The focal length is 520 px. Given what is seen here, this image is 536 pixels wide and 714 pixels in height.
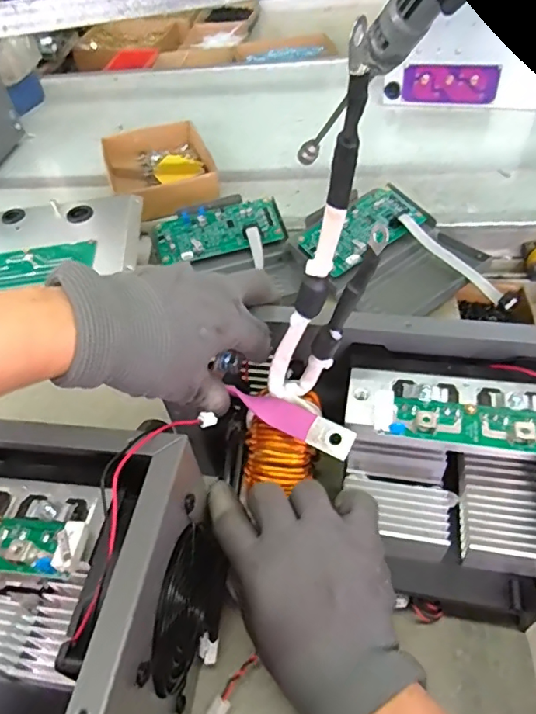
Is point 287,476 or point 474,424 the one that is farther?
point 287,476

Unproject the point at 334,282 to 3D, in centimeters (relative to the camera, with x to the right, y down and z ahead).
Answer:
(7.0, -7.9, 54.7)

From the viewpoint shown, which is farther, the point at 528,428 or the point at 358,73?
the point at 528,428

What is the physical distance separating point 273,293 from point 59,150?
70.9 centimetres

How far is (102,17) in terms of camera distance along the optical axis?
0.47 metres

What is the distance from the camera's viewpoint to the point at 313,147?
687mm

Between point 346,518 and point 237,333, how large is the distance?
0.12m

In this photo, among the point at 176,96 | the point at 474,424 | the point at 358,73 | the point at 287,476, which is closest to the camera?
the point at 358,73

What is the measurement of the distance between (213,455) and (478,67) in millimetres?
719

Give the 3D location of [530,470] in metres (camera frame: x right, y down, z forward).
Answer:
(0.169, 0.073, 0.332)

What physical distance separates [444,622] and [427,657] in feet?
0.08

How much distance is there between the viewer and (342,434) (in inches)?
12.19

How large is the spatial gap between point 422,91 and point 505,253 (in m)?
0.34

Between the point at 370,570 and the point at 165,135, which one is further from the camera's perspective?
the point at 165,135

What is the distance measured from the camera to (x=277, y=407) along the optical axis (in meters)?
0.34

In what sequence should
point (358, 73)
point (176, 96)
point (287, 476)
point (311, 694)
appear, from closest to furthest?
point (358, 73) < point (311, 694) < point (287, 476) < point (176, 96)

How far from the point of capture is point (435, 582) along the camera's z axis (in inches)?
12.67

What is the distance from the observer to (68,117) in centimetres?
93.0

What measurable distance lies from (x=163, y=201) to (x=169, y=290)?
41.6cm

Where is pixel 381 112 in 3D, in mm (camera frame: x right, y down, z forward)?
(185, -396, 838)

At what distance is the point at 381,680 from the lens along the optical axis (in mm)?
253

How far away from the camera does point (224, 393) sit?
331mm

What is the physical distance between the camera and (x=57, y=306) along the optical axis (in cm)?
25.0
